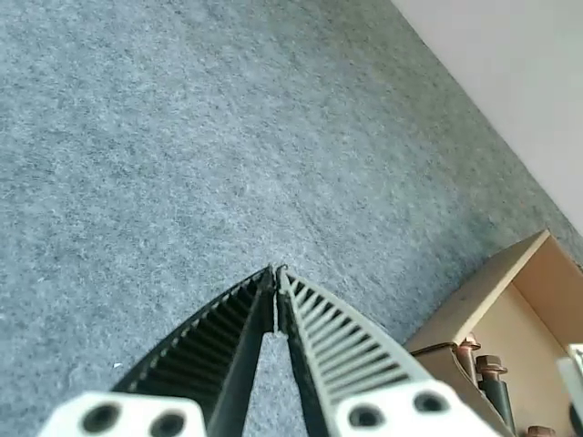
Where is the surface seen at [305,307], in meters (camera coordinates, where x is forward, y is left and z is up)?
(0.110, -0.004, -0.024)

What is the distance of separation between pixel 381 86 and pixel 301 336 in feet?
1.095

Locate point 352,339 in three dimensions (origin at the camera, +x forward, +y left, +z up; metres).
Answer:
(0.096, -0.014, -0.028)

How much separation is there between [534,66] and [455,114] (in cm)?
8.5

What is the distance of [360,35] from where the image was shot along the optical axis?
1.360ft

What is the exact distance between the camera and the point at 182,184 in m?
0.239

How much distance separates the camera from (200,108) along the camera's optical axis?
0.892 ft

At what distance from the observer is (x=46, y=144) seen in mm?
213

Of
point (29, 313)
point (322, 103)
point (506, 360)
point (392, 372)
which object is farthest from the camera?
point (322, 103)

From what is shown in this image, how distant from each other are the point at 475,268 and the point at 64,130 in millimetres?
296

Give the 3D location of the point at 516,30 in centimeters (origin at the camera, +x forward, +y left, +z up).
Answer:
(40.6, -22.0, 18.5)

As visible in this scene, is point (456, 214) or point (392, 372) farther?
point (456, 214)

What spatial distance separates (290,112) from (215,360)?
24.6 cm

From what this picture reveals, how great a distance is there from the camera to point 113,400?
7.5cm

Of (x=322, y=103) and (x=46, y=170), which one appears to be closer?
(x=46, y=170)

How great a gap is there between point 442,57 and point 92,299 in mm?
437

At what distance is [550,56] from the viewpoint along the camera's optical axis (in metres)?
0.393

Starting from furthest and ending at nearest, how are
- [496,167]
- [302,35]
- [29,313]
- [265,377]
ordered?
[496,167] → [302,35] → [265,377] → [29,313]

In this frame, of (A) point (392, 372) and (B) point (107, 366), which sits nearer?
(A) point (392, 372)

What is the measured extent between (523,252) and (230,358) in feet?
0.817

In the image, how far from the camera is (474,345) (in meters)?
0.251

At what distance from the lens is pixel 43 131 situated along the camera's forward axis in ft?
0.708

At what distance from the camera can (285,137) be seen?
0.970 ft
